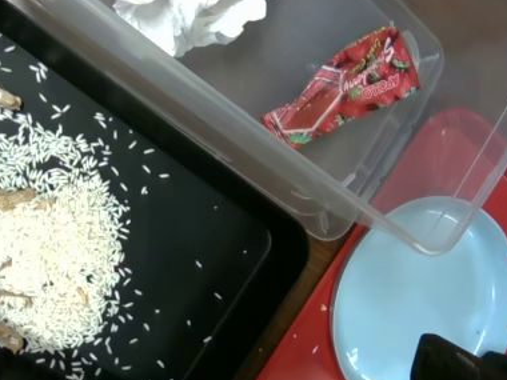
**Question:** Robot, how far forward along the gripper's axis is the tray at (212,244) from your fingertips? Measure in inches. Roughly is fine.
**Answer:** About 8in.

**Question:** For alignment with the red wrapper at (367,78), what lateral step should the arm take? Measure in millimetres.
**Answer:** Right 120mm.

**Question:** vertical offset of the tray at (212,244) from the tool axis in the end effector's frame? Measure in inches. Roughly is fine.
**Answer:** Down 4in.

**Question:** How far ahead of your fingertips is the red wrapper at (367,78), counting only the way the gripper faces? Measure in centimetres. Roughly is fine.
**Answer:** About 26cm.

